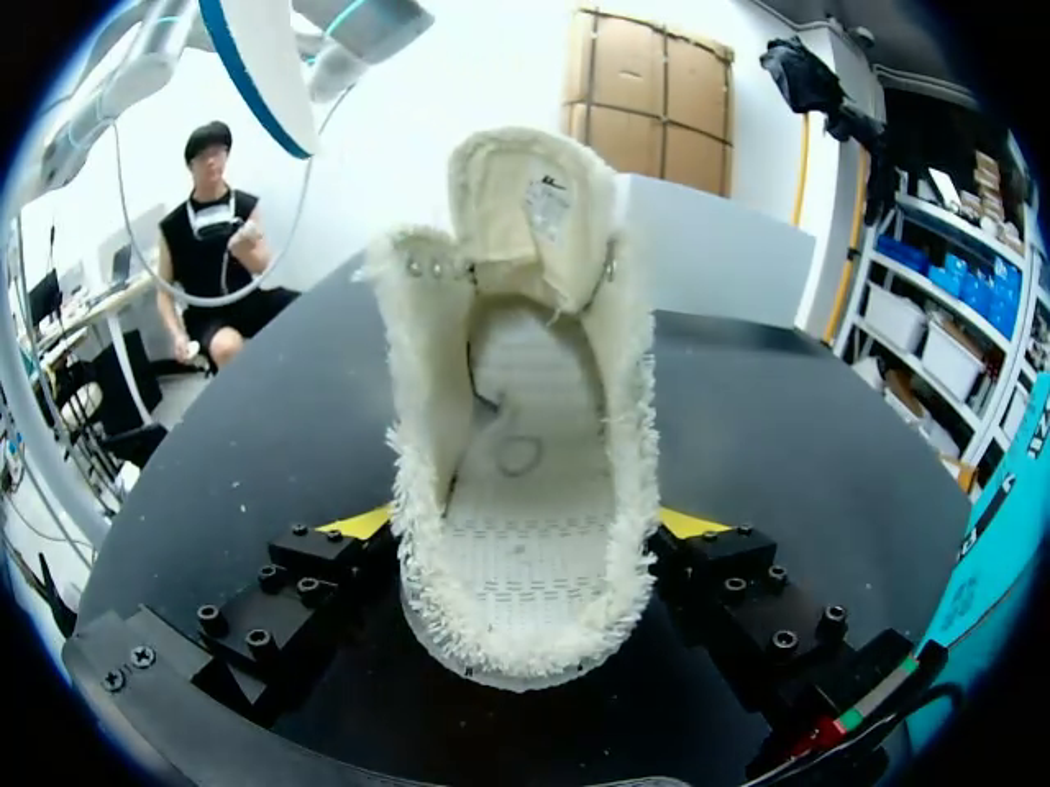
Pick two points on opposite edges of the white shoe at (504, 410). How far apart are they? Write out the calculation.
Physical span ≈ 7.1 cm
Opposite edges: (397, 423), (651, 393)
Span in pixels = √((651 − 397)² + (423 − 393)²) = 256 px
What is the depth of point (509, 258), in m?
0.172
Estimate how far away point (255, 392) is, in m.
0.184
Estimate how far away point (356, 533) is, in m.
0.081
